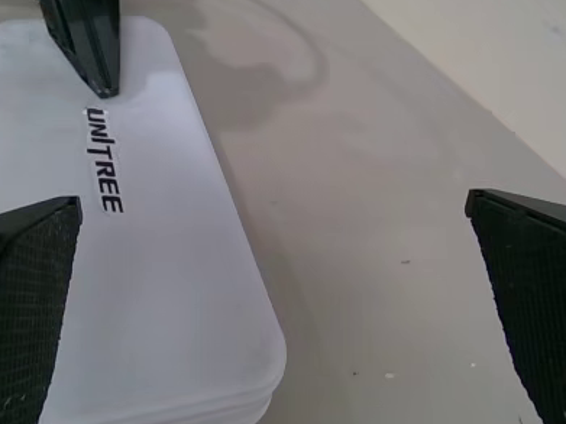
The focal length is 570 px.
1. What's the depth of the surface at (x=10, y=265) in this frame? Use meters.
About 0.069 meters.
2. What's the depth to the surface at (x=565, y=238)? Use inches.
That's 3.1 inches.
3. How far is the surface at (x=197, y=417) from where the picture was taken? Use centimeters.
Looks like 16.0 centimeters.
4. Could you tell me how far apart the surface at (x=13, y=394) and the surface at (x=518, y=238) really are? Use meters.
Just about 0.075 meters.
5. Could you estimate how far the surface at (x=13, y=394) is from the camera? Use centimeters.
Estimated at 6.9 centimeters.
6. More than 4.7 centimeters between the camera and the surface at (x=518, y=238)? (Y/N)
Y
